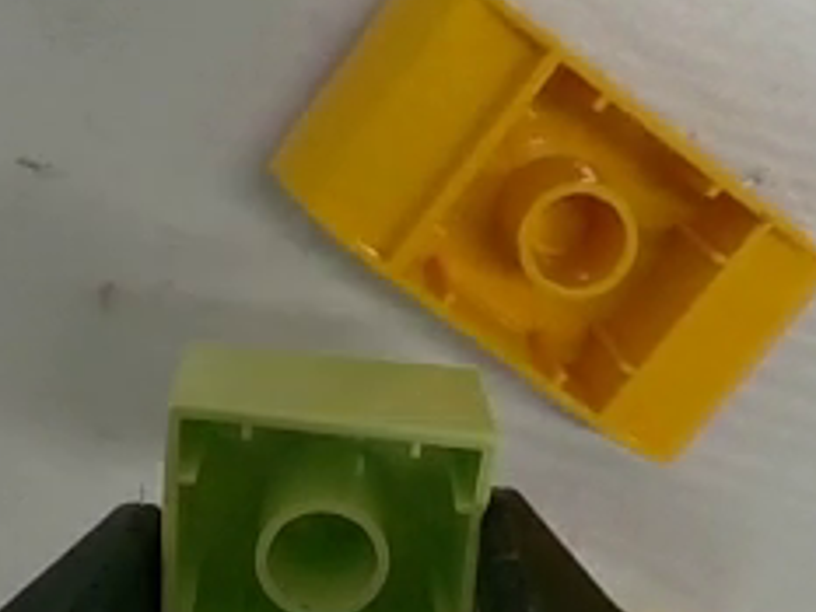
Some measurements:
Input: For the green brick near (320, 477) to end up at the orange-yellow lego near (471, 159), does it shift right or left?
Output: Right.
Input: Does the orange-yellow lego near (471, 159) exceed the width that fits between gripper fingers opened to 19 millimeters?
Output: Yes.
Input: In this photo, which way must the green brick near (320, 477) travel vertically to reach the orange-yellow lego near (471, 159): up or down?
Output: Up.
